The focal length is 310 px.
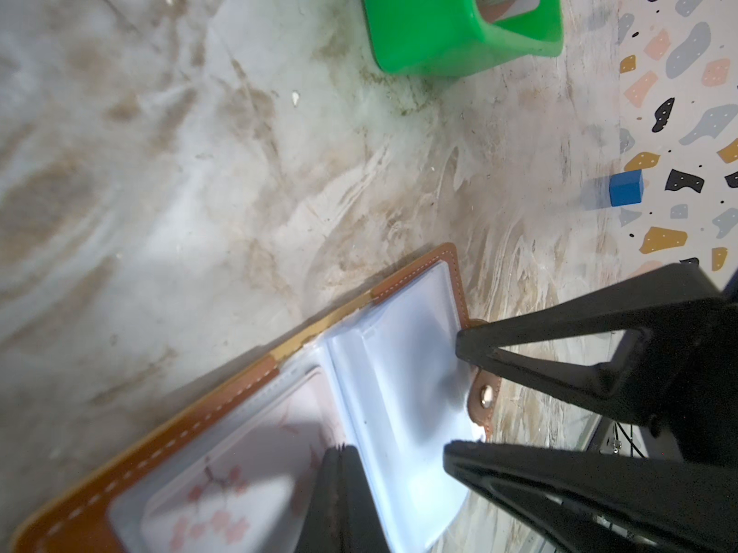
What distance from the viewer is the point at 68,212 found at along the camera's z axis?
5.8 centimetres

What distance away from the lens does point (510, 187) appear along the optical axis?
21.8cm

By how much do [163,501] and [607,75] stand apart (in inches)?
23.19

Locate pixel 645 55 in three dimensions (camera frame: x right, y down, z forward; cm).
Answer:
(42.1, -31.6, 53.7)

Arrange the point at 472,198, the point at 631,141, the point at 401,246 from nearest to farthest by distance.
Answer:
the point at 401,246
the point at 472,198
the point at 631,141

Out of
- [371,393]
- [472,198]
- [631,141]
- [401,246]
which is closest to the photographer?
[371,393]

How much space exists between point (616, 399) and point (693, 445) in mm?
23

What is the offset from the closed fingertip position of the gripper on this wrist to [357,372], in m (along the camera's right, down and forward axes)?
(0.005, -0.024, 0.015)

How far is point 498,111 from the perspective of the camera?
0.673 feet

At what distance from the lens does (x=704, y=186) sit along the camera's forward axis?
521 mm

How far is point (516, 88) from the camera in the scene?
0.744ft

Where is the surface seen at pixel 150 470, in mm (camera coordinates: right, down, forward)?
(-49, 41, 64)

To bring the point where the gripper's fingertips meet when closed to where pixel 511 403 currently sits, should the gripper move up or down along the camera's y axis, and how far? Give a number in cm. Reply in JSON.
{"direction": "down", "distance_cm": 2.6}

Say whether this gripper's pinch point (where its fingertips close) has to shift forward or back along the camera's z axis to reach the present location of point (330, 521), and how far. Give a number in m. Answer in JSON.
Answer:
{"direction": "back", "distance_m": 0.028}

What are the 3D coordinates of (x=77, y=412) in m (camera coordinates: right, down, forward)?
(-0.061, 0.026, 0.058)

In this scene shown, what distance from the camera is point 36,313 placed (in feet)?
0.178

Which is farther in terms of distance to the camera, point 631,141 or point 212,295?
point 631,141

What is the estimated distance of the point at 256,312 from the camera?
0.087 m

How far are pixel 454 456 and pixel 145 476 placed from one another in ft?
0.284

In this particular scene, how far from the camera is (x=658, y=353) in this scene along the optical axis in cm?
11.9

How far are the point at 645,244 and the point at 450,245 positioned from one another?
23.02 inches

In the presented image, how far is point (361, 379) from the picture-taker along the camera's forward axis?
10.7 centimetres

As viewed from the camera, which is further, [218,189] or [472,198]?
[472,198]

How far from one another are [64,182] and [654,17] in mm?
756

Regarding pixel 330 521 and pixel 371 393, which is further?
pixel 371 393

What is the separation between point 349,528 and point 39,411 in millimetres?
66

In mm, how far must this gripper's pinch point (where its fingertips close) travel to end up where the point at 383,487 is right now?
34
